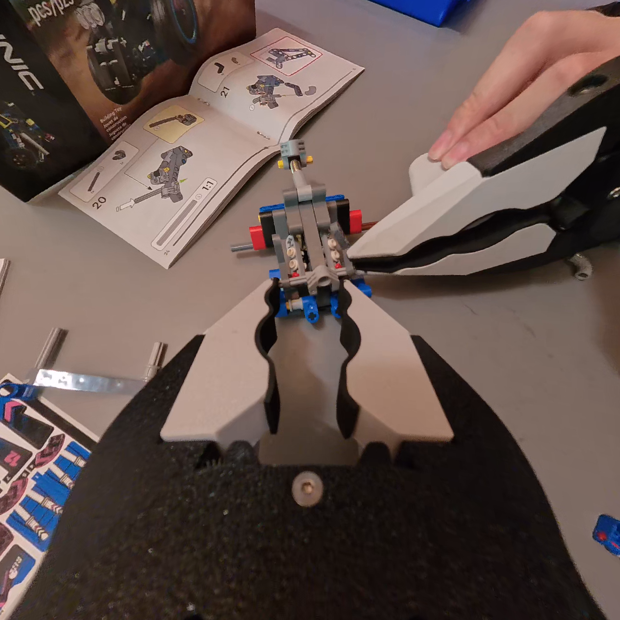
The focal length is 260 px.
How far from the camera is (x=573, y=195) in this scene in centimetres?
12.5

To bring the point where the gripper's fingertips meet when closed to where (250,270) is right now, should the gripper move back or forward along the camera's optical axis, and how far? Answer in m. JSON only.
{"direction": "forward", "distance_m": 0.024}

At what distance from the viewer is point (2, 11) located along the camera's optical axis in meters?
0.123

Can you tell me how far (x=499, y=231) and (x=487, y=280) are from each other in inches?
2.49

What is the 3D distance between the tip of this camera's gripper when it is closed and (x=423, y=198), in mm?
72

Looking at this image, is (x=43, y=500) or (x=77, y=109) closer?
(x=43, y=500)

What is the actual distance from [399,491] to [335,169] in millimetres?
220

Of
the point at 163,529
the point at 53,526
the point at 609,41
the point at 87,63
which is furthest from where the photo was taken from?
the point at 87,63

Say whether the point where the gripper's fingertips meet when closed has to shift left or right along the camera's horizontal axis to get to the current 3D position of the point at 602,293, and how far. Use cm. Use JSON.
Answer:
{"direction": "right", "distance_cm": 21.0}

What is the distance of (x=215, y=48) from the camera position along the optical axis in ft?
0.740

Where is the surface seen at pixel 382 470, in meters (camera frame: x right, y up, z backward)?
(0.015, -0.033, -0.053)

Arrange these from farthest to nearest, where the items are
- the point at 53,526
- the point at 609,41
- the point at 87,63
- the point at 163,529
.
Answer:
the point at 87,63
the point at 53,526
the point at 609,41
the point at 163,529

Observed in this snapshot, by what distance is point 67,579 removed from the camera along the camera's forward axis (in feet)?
0.138

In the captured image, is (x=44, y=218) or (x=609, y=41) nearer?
(x=609, y=41)

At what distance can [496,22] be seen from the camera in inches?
11.72

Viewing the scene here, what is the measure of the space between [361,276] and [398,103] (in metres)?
0.200

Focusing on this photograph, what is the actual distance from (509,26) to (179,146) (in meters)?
0.393

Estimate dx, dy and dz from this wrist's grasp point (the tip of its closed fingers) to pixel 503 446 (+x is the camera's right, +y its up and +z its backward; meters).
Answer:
(0.045, -0.046, 0.092)

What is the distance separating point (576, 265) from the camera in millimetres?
189

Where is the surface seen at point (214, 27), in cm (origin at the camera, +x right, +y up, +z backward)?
(-7.9, 23.3, -21.5)

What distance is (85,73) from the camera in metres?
0.160

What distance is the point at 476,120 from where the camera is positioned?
11.8 cm

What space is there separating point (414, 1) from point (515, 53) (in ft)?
0.923

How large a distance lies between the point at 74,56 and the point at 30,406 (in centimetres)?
20.1

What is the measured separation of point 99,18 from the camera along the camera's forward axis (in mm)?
152

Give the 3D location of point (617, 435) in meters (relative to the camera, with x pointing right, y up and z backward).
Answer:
(0.182, -0.074, -0.154)

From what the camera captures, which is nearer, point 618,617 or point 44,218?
point 618,617
